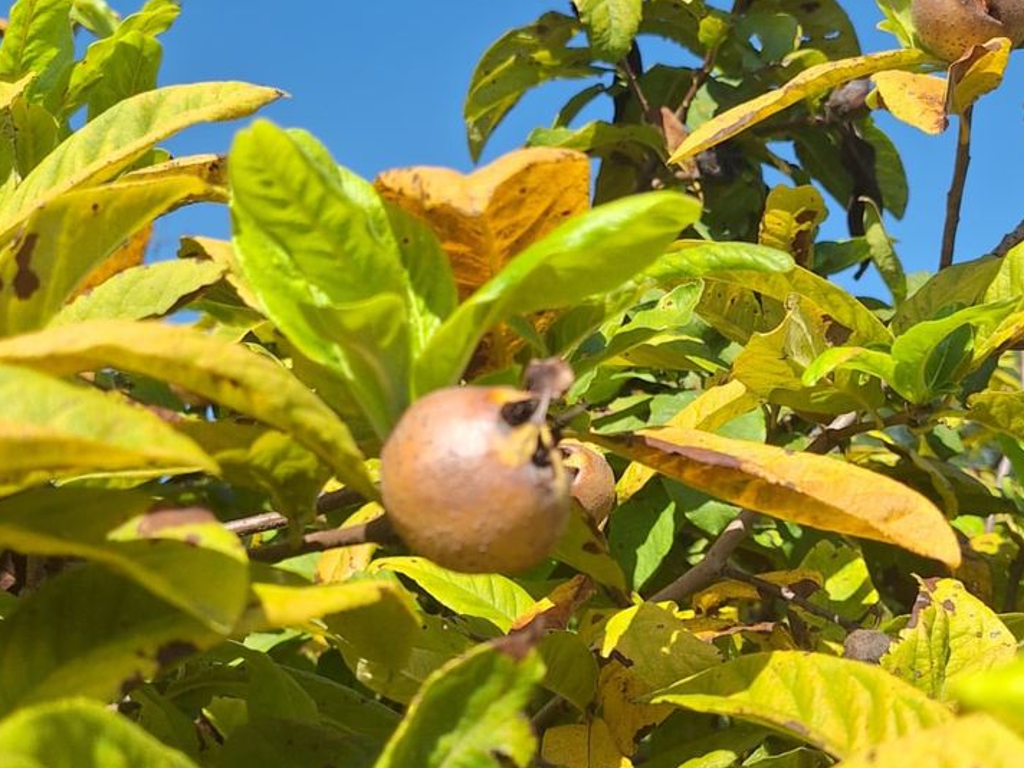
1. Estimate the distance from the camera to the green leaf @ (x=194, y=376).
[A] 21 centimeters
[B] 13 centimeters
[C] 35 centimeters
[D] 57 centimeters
C
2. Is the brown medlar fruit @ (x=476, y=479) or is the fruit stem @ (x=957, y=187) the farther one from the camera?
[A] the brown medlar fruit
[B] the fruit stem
B
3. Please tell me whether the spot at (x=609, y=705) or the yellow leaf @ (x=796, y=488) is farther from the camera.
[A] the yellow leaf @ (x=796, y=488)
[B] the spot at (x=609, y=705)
B
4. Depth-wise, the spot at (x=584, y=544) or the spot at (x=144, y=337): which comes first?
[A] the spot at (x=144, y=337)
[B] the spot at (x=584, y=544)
A
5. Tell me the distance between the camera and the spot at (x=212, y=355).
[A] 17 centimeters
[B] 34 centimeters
B
